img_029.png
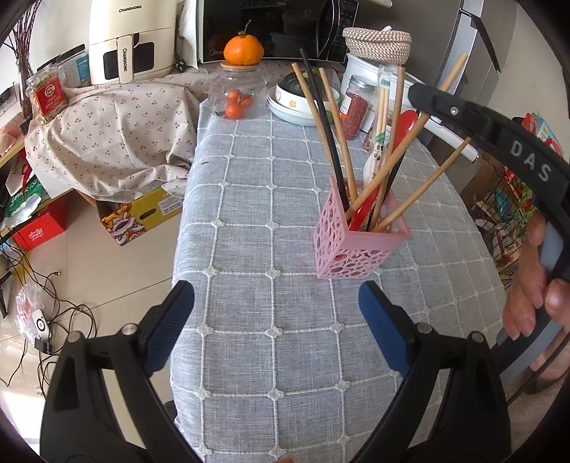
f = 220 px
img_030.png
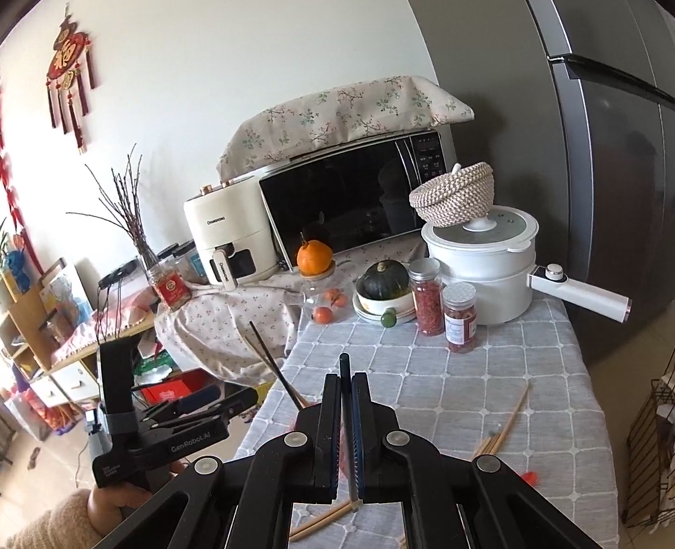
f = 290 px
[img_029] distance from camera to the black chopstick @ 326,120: 0.169 metres
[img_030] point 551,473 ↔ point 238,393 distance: 0.394 metres
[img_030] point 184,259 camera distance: 0.850 metres
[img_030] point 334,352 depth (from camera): 0.591 metres
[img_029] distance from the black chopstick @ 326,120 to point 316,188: 0.182 metres
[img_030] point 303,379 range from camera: 0.547 metres
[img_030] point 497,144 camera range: 0.649 metres
